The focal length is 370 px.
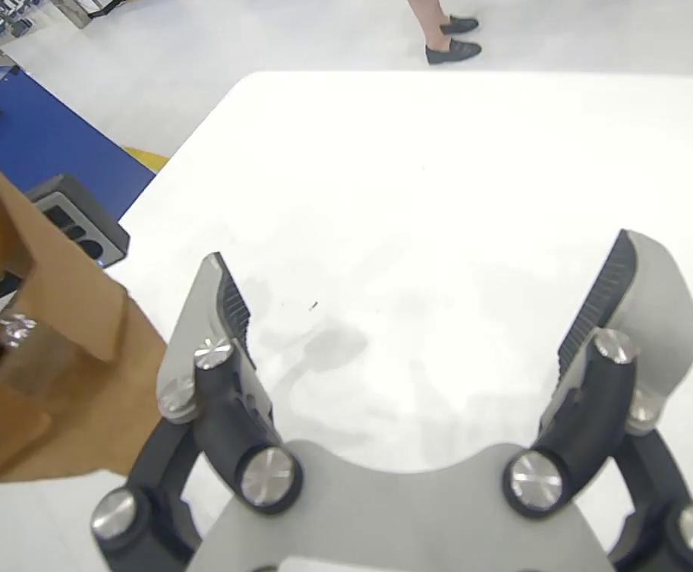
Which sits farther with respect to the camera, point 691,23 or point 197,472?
point 691,23

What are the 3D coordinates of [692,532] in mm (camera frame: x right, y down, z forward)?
(57, 42, 56)

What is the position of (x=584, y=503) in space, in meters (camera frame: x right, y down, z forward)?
(0.162, 0.148, 0.243)

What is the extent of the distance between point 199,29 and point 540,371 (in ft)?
12.268

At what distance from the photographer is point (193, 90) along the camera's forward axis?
233.8 centimetres

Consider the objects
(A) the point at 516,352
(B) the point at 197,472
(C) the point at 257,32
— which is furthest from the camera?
(C) the point at 257,32

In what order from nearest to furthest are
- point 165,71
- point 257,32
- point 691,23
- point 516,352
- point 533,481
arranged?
point 533,481
point 516,352
point 691,23
point 257,32
point 165,71

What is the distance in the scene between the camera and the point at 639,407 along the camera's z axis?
0.068 meters

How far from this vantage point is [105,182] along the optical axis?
4.494ft

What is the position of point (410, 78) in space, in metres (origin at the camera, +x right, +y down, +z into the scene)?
(0.099, -0.312, 0.506)

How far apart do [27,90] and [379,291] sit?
140.0cm

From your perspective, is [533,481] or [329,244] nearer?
[533,481]

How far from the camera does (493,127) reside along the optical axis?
40.3cm

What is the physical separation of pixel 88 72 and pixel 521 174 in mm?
4600

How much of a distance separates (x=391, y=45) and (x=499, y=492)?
204.2 cm

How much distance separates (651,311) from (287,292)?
38.8 centimetres

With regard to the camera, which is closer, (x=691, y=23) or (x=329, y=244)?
(x=329, y=244)

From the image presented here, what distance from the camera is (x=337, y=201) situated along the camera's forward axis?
465mm

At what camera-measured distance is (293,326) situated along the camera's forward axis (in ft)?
1.352

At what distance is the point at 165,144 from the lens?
2107 mm

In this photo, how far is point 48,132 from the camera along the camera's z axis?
1193mm

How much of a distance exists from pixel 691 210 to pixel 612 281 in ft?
1.033

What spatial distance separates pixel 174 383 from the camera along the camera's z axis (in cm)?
9.1
